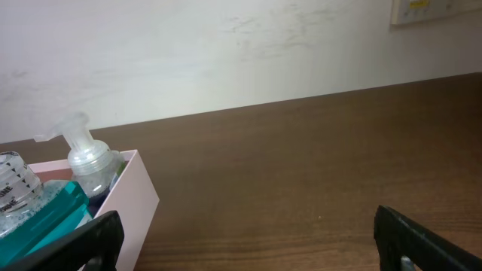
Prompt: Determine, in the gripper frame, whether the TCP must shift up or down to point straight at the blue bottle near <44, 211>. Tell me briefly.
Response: Shift down.

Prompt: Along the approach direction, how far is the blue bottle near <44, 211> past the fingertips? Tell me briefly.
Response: Close to 7.0 cm.

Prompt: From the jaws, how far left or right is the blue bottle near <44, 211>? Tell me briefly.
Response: Just about 14.8 cm left.

